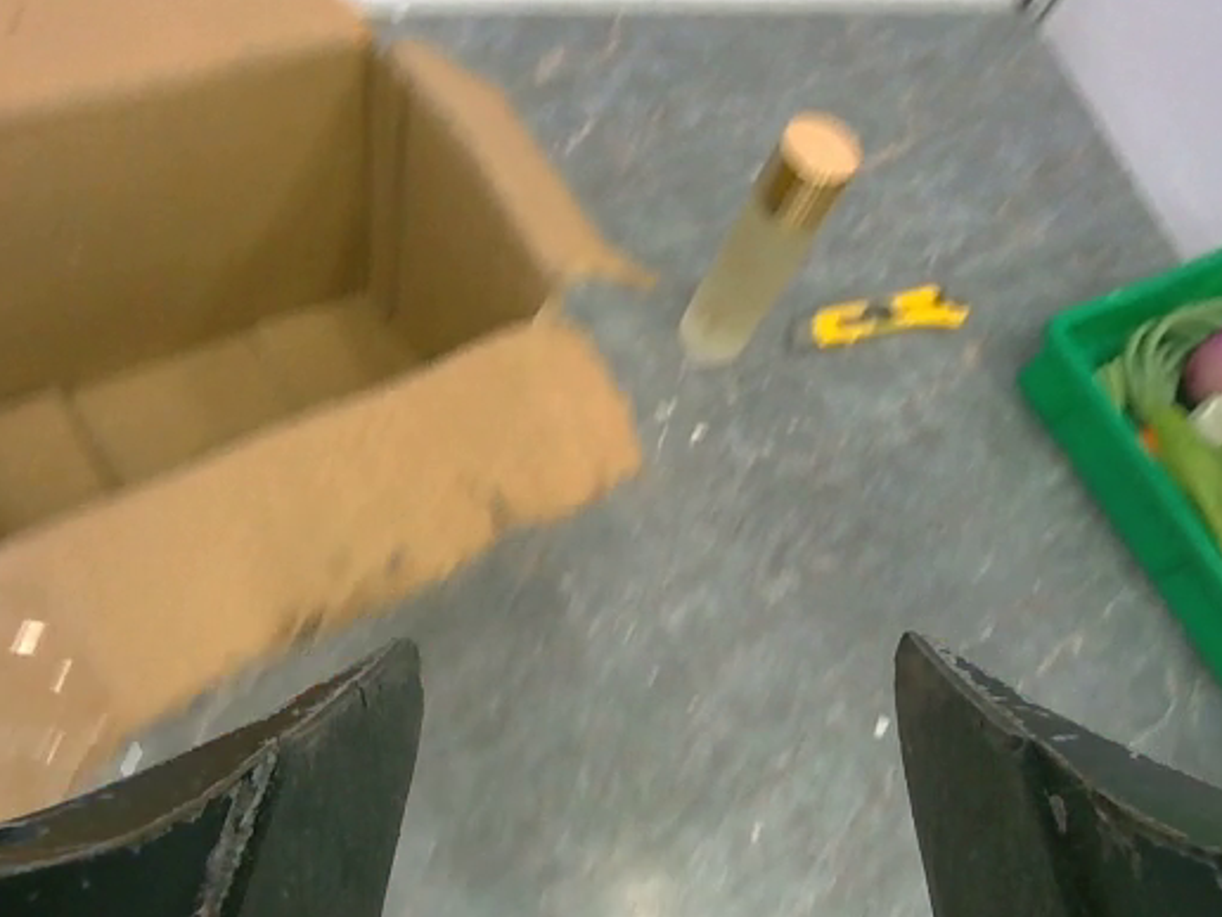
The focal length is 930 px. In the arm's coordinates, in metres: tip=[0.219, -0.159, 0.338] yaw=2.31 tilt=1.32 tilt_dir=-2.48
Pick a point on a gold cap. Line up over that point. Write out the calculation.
Gold cap: pixel (815, 157)
Where the gripper would land: (456, 876)
Gap right in the image ≈ 0.126 m
Gap up in the image ≈ 0.315 m
Image right, in the arm's axes = (cos(yaw), sin(yaw)) = (cos(2.31), sin(2.31)) = (-0.674, 0.739)
Image up, in the arm's axes = (-sin(yaw), cos(yaw)) = (-0.739, -0.674)
Move = gap right × image right + gap up × image up = 0.126 × (-0.674, 0.739) + 0.315 × (-0.739, -0.674) = (-0.318, -0.119) m
Target = tip + move = (0.219, -0.159) + (-0.318, -0.119) = (-0.099, -0.278) m
Distance to move = √((-0.318)² + (-0.119)²) = 0.340 m
Lined up before moving (within 0.02 m)? 0.340 ≥ 0.02, so no
